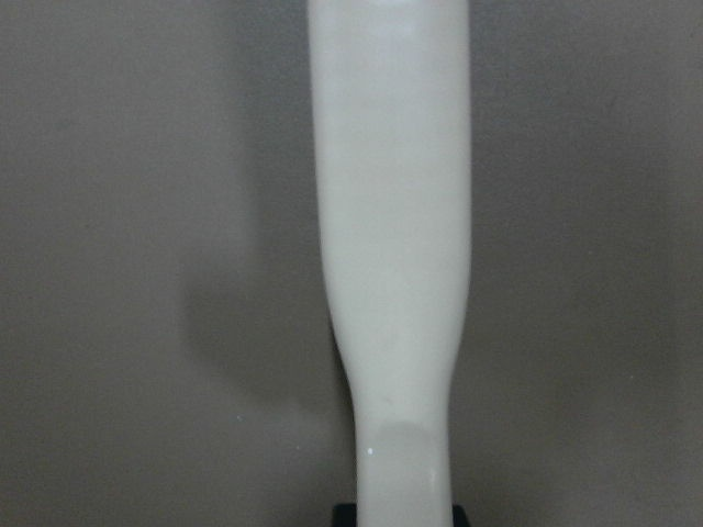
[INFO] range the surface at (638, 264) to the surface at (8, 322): 240 mm
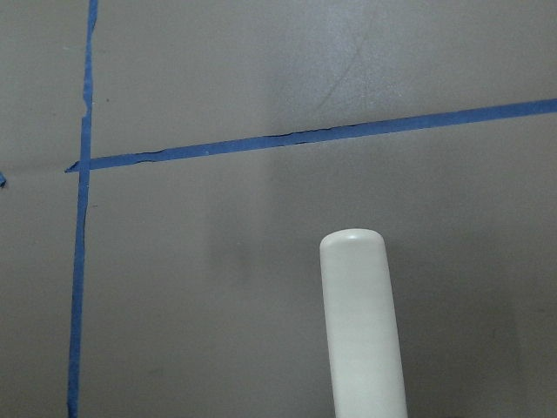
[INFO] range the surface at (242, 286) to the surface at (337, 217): 89 mm
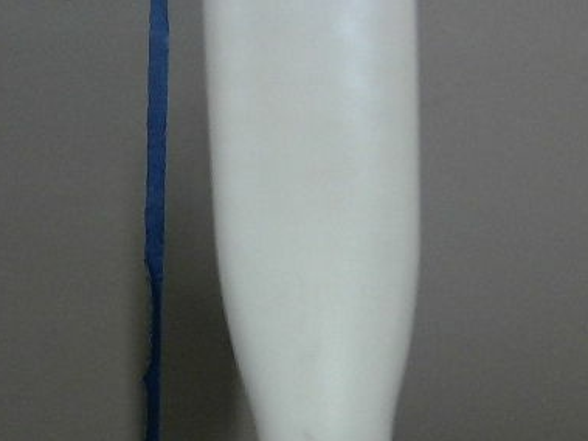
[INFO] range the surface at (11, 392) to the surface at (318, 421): 300 mm
